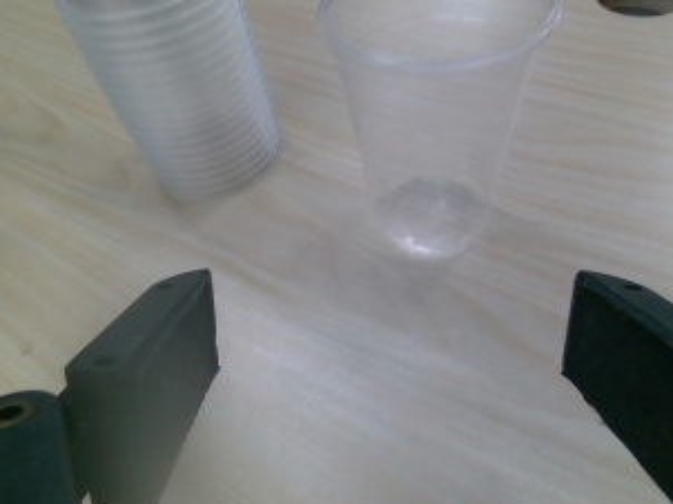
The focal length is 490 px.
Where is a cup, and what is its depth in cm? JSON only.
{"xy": [168, 50], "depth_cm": 18.0}
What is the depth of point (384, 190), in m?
0.179
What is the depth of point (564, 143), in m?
0.232
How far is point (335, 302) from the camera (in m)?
0.194
